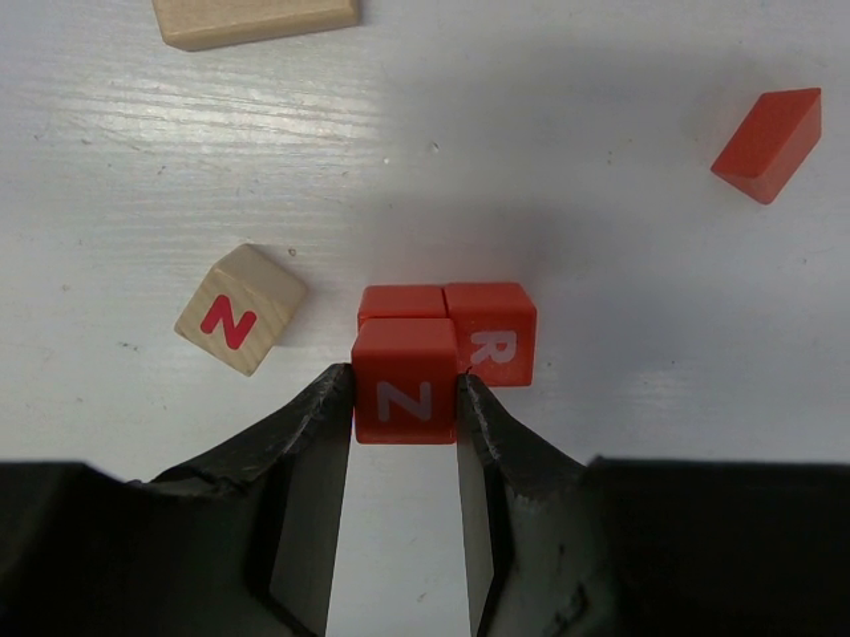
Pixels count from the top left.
(1) Would the red block at <777, 136> be in the half of this photo touching the neighbouring image if the neighbour went on the right?
Solution: yes
(2) Between the red lettered cube at <403, 357> and the tan block at <193, 25>, which would min() with key set to pixel x return, the tan block at <193, 25> or the red lettered cube at <403, 357>?
Solution: the tan block
(3) From the camera's view, which way would the tan block at <193, 25> have to be slid to move it toward the gripper, right or left?
Solution: right
(4) Which is nearer the left edge of the frame, the red block at <777, 136> or the tan cube at <237, 315>?
Solution: the tan cube
(5) If you crop this photo a little at a time from the bottom edge, which of the tan block at <193, 25> or the red lettered cube at <403, 357> gets cut off first?
Solution: the red lettered cube
